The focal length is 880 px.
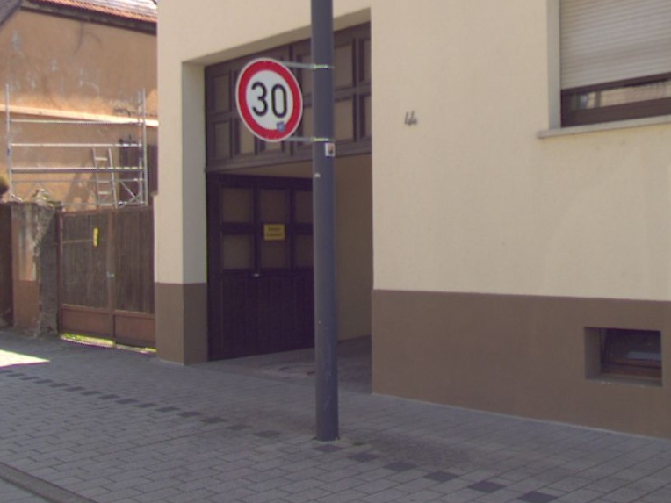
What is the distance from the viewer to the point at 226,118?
423 inches

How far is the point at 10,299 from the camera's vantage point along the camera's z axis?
47.8ft

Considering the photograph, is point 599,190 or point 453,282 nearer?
point 599,190

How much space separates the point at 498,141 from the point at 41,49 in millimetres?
15739

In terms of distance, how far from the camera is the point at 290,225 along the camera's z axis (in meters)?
11.8

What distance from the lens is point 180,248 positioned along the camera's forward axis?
35.1 feet

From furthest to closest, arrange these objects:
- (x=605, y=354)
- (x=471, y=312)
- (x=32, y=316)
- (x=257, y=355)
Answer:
(x=32, y=316), (x=257, y=355), (x=471, y=312), (x=605, y=354)

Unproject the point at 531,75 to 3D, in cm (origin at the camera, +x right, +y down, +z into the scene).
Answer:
(157, -137, 696)

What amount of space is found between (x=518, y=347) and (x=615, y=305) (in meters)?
0.93

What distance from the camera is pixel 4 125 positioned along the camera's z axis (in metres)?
18.6

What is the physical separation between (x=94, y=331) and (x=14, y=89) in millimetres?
8882

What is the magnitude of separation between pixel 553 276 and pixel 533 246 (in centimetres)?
29

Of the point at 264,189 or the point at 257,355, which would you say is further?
the point at 264,189

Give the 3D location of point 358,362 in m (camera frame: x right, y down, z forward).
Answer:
(0.26, 1.24, 10.10)

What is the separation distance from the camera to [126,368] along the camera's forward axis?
10.2 m

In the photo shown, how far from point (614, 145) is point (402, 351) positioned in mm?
2712

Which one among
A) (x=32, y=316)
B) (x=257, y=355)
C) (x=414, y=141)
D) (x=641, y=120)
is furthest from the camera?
(x=32, y=316)

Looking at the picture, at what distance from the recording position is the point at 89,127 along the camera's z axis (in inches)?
826

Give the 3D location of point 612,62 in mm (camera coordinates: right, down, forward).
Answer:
(2110, -1396, 6637)

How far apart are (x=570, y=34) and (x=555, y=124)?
2.45ft

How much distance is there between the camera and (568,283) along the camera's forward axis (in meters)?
6.79

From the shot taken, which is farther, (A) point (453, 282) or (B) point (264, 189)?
(B) point (264, 189)

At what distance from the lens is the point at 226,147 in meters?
11.3
